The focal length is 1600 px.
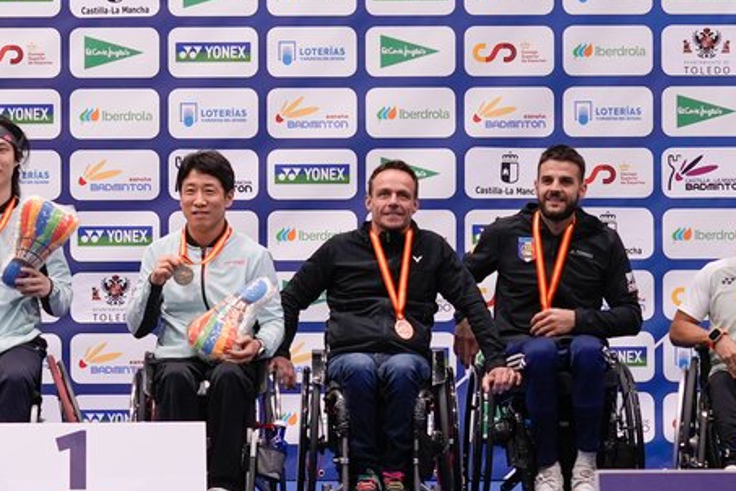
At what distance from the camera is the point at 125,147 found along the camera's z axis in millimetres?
6195

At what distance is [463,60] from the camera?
6279mm

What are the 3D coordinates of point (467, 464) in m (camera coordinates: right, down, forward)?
(0.35, 0.78, 5.80)

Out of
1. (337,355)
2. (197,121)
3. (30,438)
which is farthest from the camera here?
(197,121)

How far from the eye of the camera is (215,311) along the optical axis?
15.4 feet

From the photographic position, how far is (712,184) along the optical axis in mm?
6391

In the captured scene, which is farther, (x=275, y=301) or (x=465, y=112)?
(x=465, y=112)

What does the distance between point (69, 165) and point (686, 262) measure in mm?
2443

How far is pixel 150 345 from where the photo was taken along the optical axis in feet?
20.3

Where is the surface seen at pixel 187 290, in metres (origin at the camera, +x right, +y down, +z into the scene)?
(-0.55, 0.14, 4.88)

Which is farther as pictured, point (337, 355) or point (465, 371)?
point (465, 371)

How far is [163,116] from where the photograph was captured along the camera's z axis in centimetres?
621

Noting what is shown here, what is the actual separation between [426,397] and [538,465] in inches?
20.9

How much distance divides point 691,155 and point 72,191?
2.42 m

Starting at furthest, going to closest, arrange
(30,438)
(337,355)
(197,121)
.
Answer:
(197,121), (337,355), (30,438)

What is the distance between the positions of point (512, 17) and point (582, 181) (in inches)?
48.7

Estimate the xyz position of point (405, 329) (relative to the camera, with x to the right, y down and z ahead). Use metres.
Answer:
(0.11, 0.25, 4.85)

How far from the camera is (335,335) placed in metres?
4.95

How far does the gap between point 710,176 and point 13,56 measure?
2765 mm

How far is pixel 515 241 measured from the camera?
519cm

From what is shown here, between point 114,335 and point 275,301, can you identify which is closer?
point 275,301

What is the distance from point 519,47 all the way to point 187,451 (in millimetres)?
2689

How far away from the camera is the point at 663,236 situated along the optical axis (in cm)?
638
